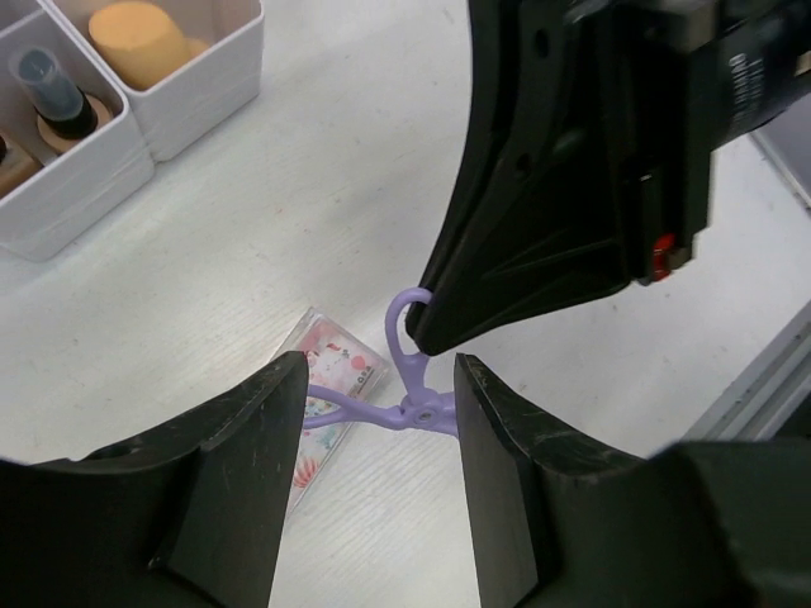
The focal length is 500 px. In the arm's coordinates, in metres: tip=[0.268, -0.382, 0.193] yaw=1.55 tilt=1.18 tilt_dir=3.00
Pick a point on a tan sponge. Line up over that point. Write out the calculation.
Tan sponge: pixel (137, 28)
Spot straight below the gripper: (316, 407)
Gap right in the picture ~ -0.107 m
Gap up in the picture ~ 0.177 m
Picture right, in the arm's axes = (cos(yaw), sin(yaw)) = (cos(1.55), sin(1.55)) = (0.021, 1.000)
Picture up, in the arm's axes = (-sin(yaw), cos(yaw)) = (-1.000, 0.021)
Move = gap right * picture right + gap up * picture up = -0.107 * (0.021, 1.000) + 0.177 * (-1.000, 0.021) = (-0.179, -0.103) m
New position = tip + move = (0.268, -0.382) + (-0.179, -0.103) = (0.089, -0.485) m
Length of the move = sqrt((-0.179)**2 + (-0.103)**2) = 0.207 m
Lined up to begin with (within 0.02 m)? 0.207 >= 0.02, so no
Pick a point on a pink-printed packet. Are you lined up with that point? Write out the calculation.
Pink-printed packet: pixel (328, 380)
Spot straight below the gripper: (316, 407)
Gap right in the picture ~ 0.007 m
Gap up in the picture ~ 0.016 m
Picture right, in the arm's axes = (cos(yaw), sin(yaw)) = (cos(1.55), sin(1.55)) = (0.021, 1.000)
Picture up, in the arm's axes = (-sin(yaw), cos(yaw)) = (-1.000, 0.021)
Move = gap right * picture right + gap up * picture up = 0.007 * (0.021, 1.000) + 0.016 * (-1.000, 0.021) = (-0.016, 0.007) m
New position = tip + move = (0.268, -0.382) + (-0.016, 0.007) = (0.252, -0.375) m
Length of the move = sqrt((-0.016)**2 + 0.007**2) = 0.017 m
Lined up (within 0.02 m)? 0.017 < 0.02, so yes
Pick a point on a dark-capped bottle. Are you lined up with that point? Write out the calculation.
Dark-capped bottle: pixel (57, 101)
Spot straight below the gripper: (316, 407)
Gap right in the picture ~ -0.134 m
Gap up in the picture ~ 0.127 m
Picture right, in the arm's axes = (cos(yaw), sin(yaw)) = (cos(1.55), sin(1.55)) = (0.021, 1.000)
Picture up, in the arm's axes = (-sin(yaw), cos(yaw)) = (-1.000, 0.021)
Move = gap right * picture right + gap up * picture up = -0.134 * (0.021, 1.000) + 0.127 * (-1.000, 0.021) = (-0.130, -0.131) m
New position = tip + move = (0.268, -0.382) + (-0.130, -0.131) = (0.138, -0.513) m
Length of the move = sqrt((-0.130)**2 + (-0.131)**2) = 0.185 m
Lined up (within 0.02 m)? 0.185 >= 0.02, so no
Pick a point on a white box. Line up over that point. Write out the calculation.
White box: pixel (152, 120)
Spot straight below the gripper: (316, 407)
Gap right in the picture ~ -0.101 m
Gap up in the picture ~ 0.146 m
Picture right, in the arm's axes = (cos(yaw), sin(yaw)) = (cos(1.55), sin(1.55)) = (0.021, 1.000)
Picture up, in the arm's axes = (-sin(yaw), cos(yaw)) = (-1.000, 0.021)
Move = gap right * picture right + gap up * picture up = -0.101 * (0.021, 1.000) + 0.146 * (-1.000, 0.021) = (-0.148, -0.098) m
New position = tip + move = (0.268, -0.382) + (-0.148, -0.098) = (0.120, -0.480) m
Length of the move = sqrt((-0.148)**2 + (-0.098)**2) = 0.178 m
Lined up to begin with (within 0.02 m)? 0.178 >= 0.02, so no
